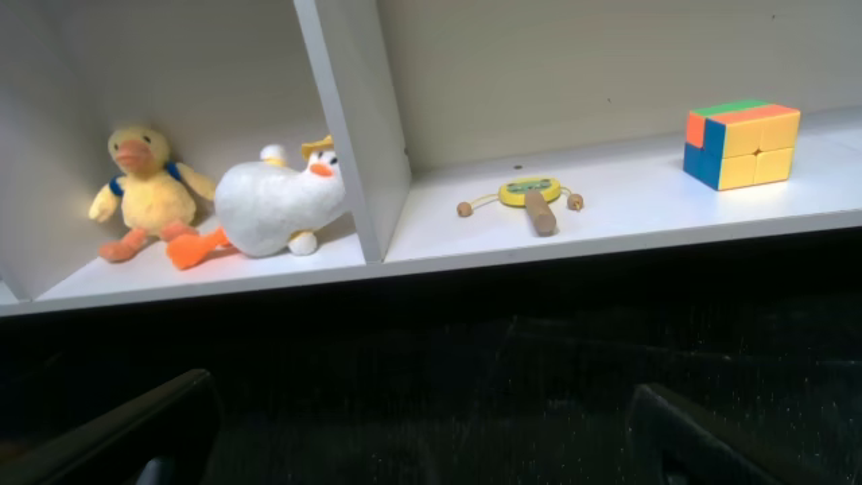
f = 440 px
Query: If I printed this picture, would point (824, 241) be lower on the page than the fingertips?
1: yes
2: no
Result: 2
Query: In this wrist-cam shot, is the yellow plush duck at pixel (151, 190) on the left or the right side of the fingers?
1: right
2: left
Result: 2
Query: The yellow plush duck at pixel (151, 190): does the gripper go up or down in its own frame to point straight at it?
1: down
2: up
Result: 1
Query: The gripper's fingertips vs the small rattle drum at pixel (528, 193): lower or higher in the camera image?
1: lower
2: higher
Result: 1
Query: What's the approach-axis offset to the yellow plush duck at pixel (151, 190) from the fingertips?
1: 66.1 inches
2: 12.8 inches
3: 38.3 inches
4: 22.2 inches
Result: 2
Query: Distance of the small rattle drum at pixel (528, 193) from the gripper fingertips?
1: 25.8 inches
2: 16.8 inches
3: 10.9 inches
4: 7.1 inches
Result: 3
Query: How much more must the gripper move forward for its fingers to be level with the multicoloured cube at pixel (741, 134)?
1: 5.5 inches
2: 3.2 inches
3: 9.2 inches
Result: 3
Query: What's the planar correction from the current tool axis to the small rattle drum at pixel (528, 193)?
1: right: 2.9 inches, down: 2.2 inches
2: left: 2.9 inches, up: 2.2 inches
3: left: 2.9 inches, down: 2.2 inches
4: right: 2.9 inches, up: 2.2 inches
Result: 1
